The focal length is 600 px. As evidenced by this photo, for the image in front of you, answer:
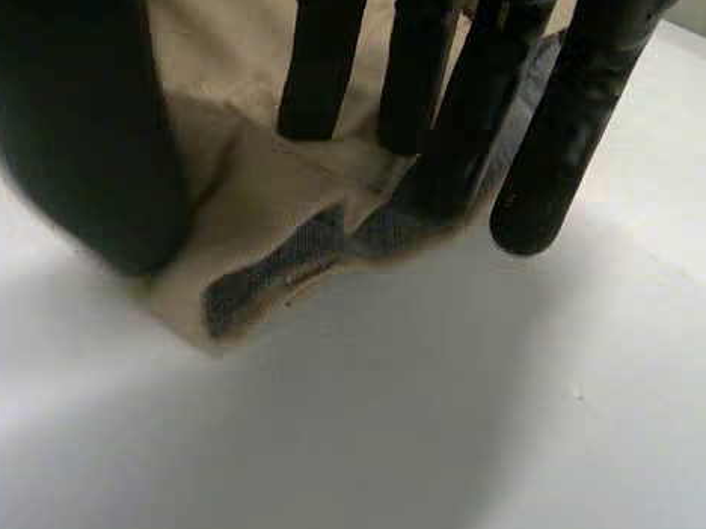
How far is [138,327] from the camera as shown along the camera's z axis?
0.955 ft

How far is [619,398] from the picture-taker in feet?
1.005

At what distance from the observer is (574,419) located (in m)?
0.295

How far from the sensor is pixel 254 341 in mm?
296

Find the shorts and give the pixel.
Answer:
[246,190]

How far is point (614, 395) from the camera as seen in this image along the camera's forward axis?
1.005ft

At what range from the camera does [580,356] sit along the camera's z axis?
1.046 ft

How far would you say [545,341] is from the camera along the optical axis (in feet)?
1.056

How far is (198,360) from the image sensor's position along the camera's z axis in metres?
0.285

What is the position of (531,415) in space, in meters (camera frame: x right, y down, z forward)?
(0.087, 0.073, 0.293)
